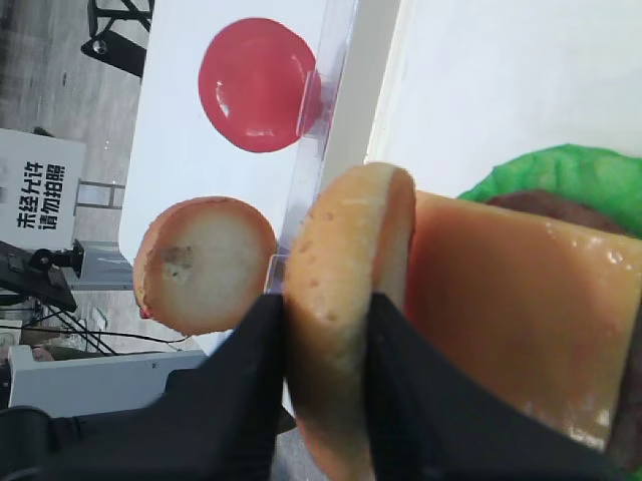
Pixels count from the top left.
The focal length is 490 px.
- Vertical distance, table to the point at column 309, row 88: 3 cm
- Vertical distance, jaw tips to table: 12 cm
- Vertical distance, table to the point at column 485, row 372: 5 cm
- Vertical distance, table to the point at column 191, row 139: 0 cm
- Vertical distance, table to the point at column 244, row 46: 7 cm
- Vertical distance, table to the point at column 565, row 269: 6 cm
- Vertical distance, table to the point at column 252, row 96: 6 cm
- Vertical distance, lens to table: 19 cm
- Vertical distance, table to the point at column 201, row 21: 0 cm
